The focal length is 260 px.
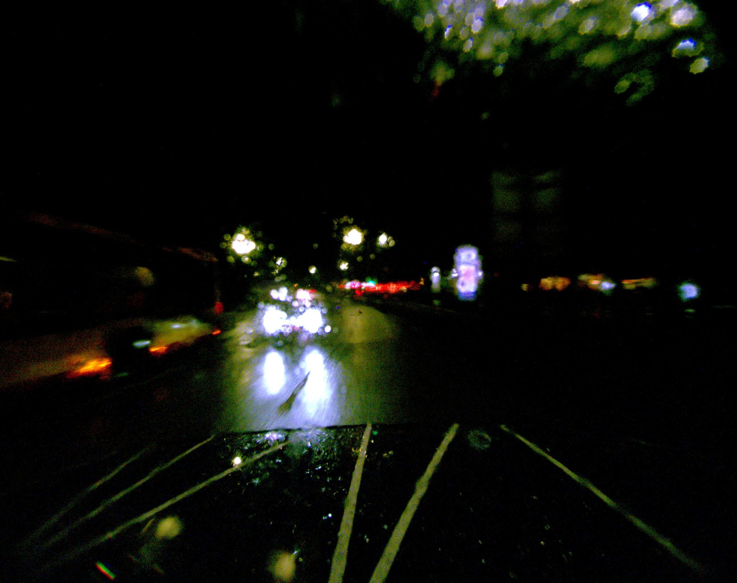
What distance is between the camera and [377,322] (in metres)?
14.2

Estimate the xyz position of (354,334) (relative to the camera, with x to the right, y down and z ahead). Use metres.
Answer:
(-0.63, 1.66, 10.62)

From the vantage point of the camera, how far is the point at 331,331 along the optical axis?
1179 cm

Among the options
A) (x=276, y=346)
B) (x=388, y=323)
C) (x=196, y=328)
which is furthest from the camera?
(x=388, y=323)

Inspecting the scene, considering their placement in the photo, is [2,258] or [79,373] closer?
[2,258]

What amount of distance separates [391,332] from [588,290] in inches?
1097

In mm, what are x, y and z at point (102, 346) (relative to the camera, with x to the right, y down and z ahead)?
(-4822, 927, 4663)

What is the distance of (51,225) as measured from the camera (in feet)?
13.7

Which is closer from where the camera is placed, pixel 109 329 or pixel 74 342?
pixel 74 342

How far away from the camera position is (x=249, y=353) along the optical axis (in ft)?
26.7

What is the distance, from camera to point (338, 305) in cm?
3355

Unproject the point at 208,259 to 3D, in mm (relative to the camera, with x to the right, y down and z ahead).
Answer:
(-5030, -1084, 8069)

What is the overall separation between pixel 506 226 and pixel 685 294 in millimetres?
27316

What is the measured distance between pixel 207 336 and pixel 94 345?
323 cm

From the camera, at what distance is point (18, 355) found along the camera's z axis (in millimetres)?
3537

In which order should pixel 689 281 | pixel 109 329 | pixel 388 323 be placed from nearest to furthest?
pixel 109 329
pixel 388 323
pixel 689 281

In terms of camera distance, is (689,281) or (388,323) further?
(689,281)

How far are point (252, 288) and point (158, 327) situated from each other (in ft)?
233

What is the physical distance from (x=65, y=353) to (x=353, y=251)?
4524cm

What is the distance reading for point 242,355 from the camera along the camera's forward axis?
7861 millimetres

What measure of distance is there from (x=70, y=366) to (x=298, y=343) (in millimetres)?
5408

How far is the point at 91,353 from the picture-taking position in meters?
4.49

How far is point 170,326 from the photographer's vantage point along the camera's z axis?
6.32 m
